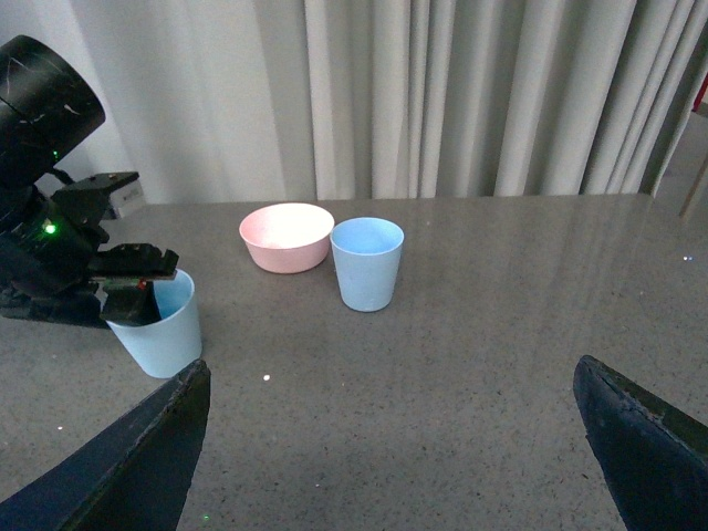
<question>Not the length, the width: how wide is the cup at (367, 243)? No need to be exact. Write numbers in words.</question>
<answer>six centimetres</answer>
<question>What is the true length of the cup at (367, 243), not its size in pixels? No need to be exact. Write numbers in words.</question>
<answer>ten centimetres</answer>
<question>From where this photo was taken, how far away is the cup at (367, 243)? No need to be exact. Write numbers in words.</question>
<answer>fifty centimetres</answer>
